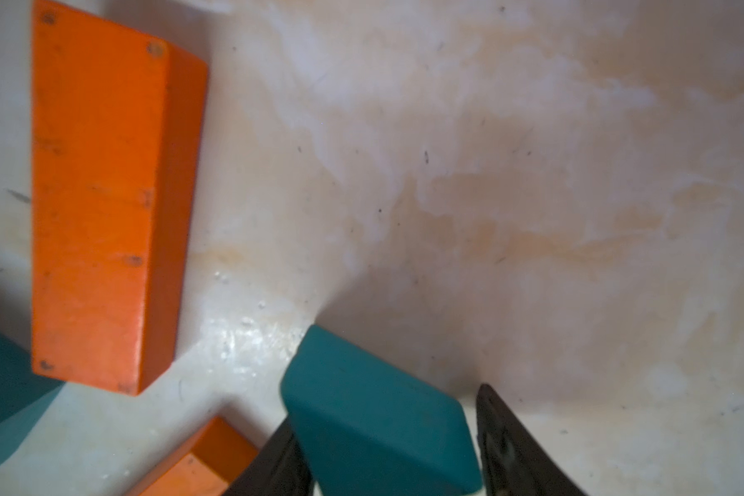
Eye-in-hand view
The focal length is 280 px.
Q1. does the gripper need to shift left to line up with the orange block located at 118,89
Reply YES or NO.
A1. YES.

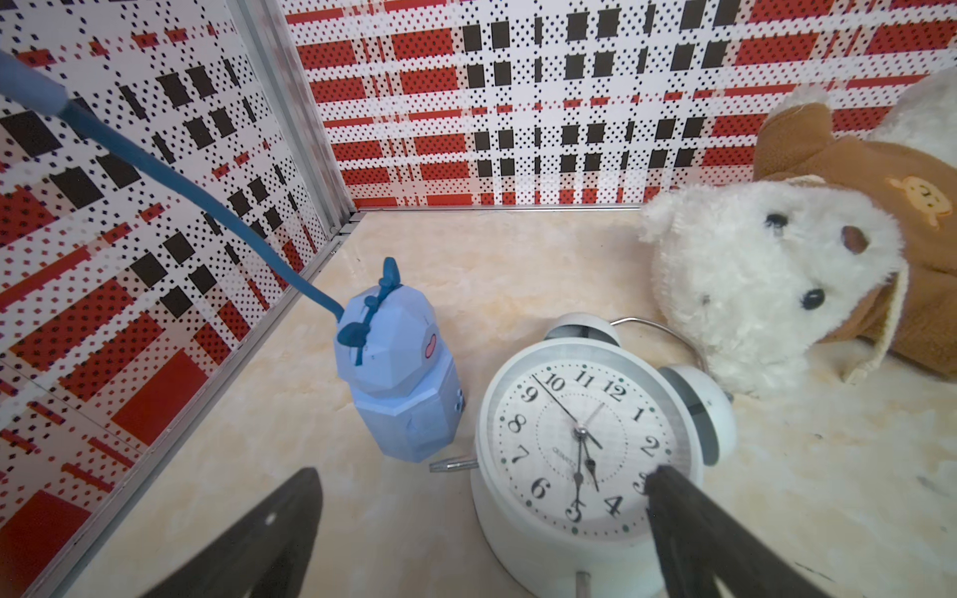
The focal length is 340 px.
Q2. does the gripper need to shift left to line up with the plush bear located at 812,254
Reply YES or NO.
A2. NO.

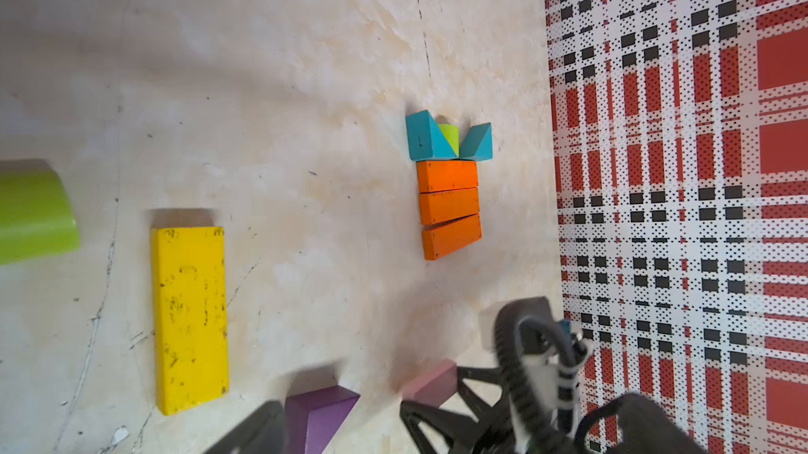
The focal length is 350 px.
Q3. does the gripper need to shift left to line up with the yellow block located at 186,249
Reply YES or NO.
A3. YES.

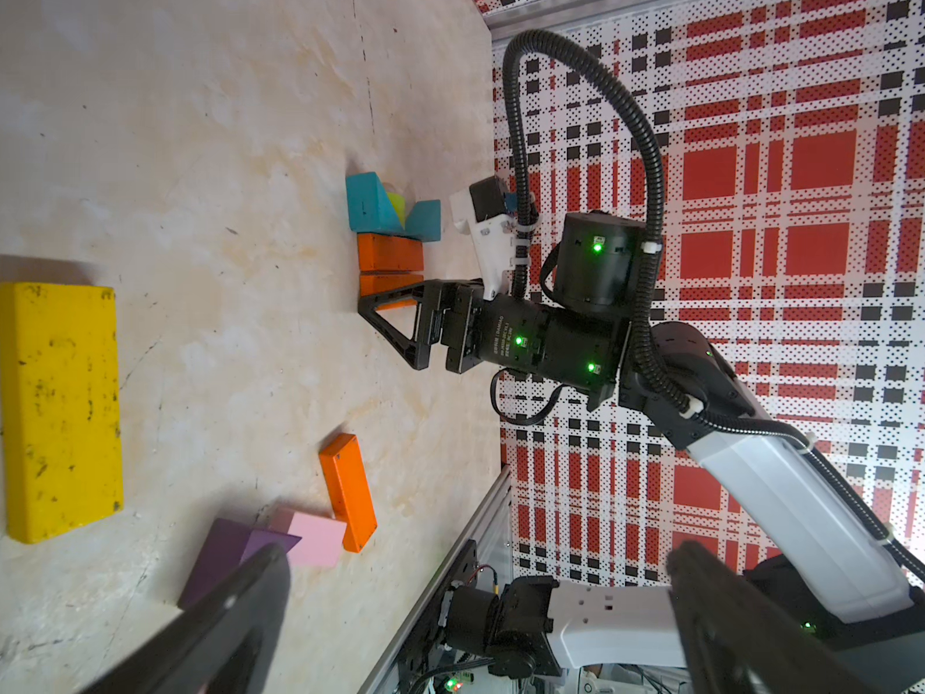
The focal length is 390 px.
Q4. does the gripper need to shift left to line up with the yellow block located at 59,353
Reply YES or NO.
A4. YES.

